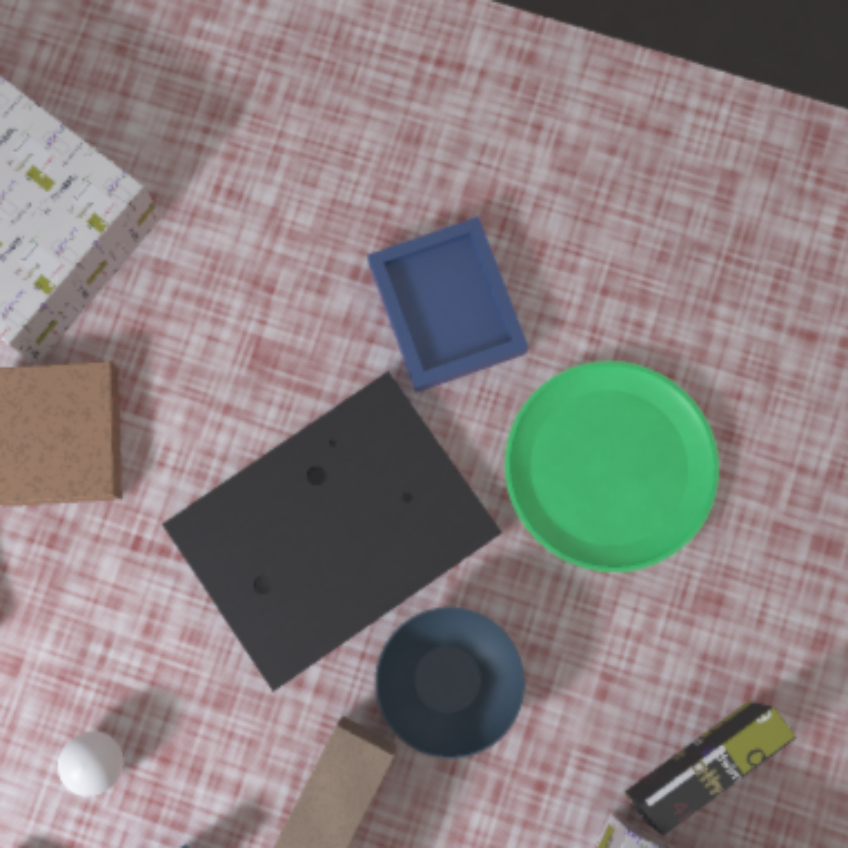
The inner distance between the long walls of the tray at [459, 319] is 6.3 centimeters.
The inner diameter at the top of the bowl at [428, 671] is 9.1 centimeters.
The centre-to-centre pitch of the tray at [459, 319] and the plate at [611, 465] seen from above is 15.5 centimeters.
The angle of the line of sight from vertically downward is 11°.
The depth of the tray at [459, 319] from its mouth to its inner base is 0.8 centimeters.
